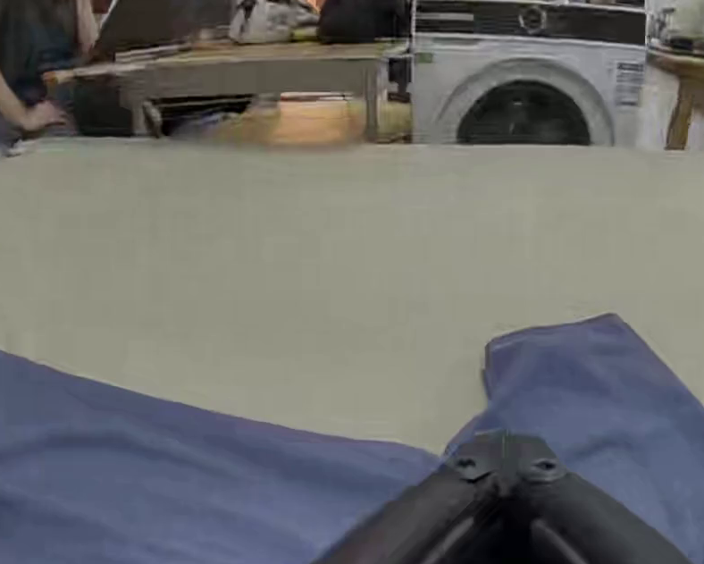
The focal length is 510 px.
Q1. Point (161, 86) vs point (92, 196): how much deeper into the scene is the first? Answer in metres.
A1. about 0.456 m

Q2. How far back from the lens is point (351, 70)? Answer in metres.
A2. about 1.177 m

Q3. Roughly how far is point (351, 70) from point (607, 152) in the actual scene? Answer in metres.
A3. about 0.656 m

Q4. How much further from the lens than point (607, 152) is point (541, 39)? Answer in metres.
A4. about 0.202 m

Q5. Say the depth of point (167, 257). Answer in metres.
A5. about 0.566 m

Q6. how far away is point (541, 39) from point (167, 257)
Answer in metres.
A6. about 0.957 m

